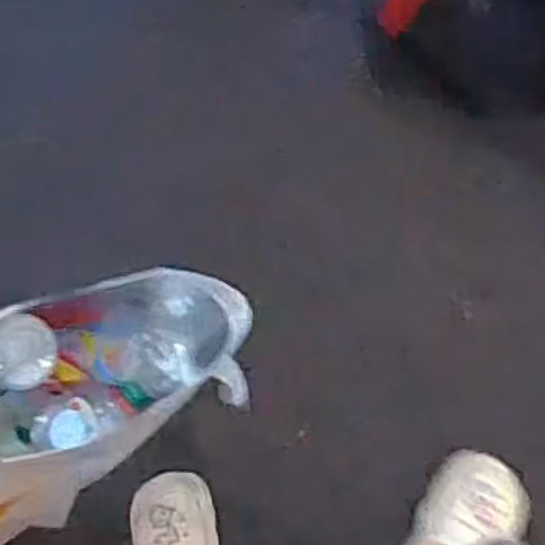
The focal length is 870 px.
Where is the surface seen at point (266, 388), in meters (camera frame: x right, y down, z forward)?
(-0.010, 0.170, 1.299)

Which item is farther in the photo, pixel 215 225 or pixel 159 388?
pixel 215 225

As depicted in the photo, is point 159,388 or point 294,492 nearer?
point 159,388

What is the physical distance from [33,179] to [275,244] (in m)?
0.38

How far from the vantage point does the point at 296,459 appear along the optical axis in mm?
1296

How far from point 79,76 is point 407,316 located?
23.98 inches

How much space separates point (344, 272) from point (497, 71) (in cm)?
36.5

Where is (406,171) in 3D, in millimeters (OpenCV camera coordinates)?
(195, -148, 1285)

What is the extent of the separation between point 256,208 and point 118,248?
21.7 cm

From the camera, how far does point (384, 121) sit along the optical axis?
1.27 metres

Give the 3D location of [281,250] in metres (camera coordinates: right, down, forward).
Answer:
(0.013, -0.033, 1.287)

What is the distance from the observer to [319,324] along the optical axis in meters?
1.29

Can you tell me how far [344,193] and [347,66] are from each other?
0.610ft

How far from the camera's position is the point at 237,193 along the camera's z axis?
1.29m

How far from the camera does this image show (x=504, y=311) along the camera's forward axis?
4.280ft

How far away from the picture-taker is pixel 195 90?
1.31 meters

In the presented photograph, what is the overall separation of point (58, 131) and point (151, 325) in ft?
1.85

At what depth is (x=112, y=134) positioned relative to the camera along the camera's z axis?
1.31 metres

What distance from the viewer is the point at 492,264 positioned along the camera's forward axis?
1303 millimetres

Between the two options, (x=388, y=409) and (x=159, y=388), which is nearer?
(x=159, y=388)

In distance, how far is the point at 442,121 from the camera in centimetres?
127.5
